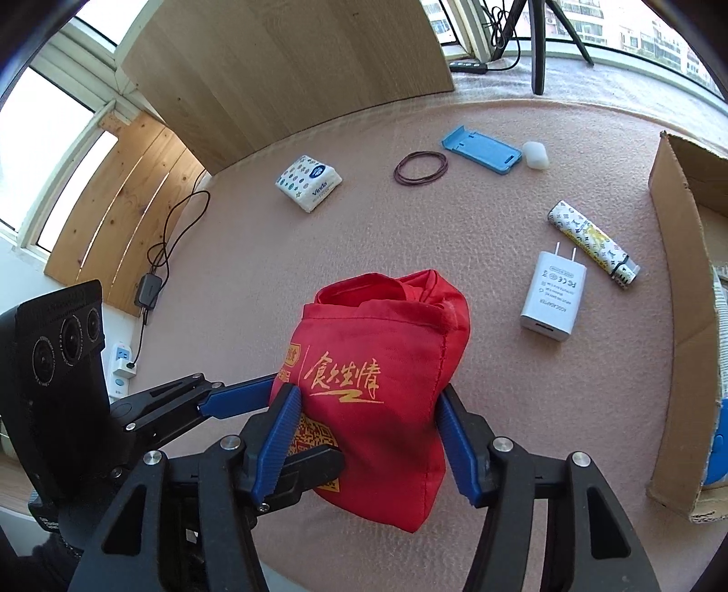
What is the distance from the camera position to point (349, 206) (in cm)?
27.2

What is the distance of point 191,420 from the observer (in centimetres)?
13.5

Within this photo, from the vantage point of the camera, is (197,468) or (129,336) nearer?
(197,468)

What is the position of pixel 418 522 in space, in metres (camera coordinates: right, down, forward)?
(0.024, 0.091, 0.098)

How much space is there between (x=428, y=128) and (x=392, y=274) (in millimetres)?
192

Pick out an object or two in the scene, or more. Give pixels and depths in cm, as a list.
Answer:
- white charger plug [553, 296]: 14.0 cm
- patterned lighter [594, 244]: 14.3 cm
- blue phone stand [482, 155]: 21.4 cm
- tissue pack [310, 182]: 27.1 cm

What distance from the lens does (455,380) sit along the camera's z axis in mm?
174

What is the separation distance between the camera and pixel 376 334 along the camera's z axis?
11.2 centimetres

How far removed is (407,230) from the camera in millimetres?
229

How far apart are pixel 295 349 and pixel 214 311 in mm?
247

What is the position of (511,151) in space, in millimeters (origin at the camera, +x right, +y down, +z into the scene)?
(135, -152, 201)

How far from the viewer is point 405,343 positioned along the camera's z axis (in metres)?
0.105

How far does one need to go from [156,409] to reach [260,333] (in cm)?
14.7

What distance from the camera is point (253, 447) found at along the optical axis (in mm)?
74

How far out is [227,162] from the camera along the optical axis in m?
0.492

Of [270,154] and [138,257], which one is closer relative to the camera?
[270,154]

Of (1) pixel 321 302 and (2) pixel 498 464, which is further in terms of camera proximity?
(1) pixel 321 302

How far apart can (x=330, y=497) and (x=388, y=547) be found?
94 mm
